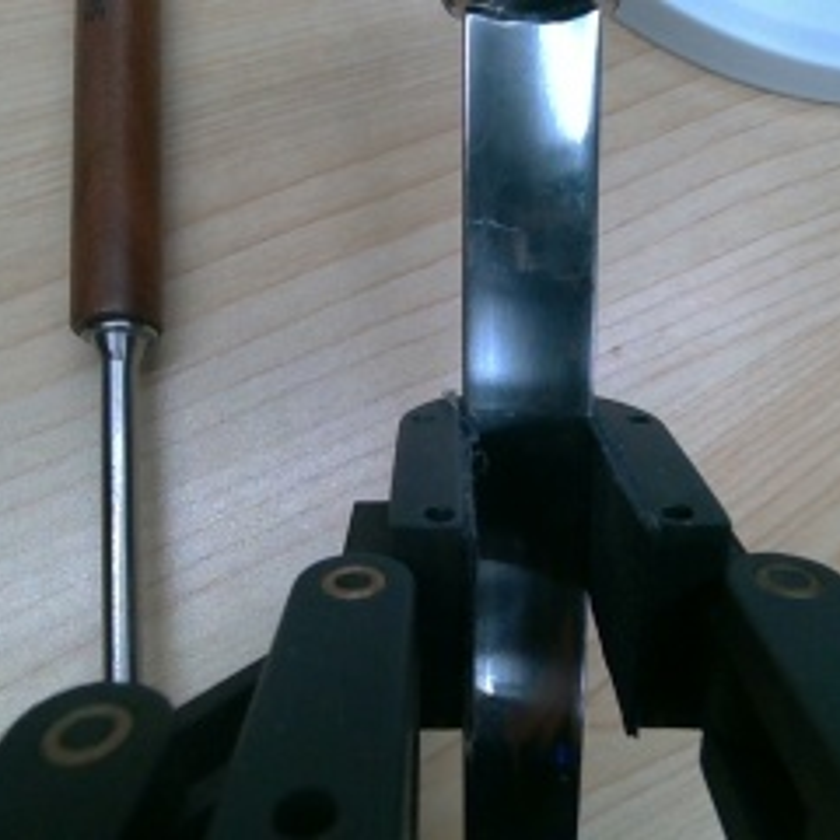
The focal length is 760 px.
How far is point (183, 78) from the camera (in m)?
0.178
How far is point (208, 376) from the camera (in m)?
0.161
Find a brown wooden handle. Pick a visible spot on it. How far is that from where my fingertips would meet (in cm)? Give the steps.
Where the fingertips would meet: at (510, 470), depth ~ 11.4 cm
Brown wooden handle: at (117, 43), depth ~ 16.0 cm
Forward = object depth - fingertip depth = 16.0 - 11.4 = 4.6 cm
Right of the fingertips ~ -7.9 cm
Down from the fingertips ~ -8.7 cm
Total distance = sqrt(forward**2 + right**2 + down**2) = sqrt(4.6**2 + (-7.9)**2 + (-8.7)**2) = 12.6 cm
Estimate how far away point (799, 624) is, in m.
0.065
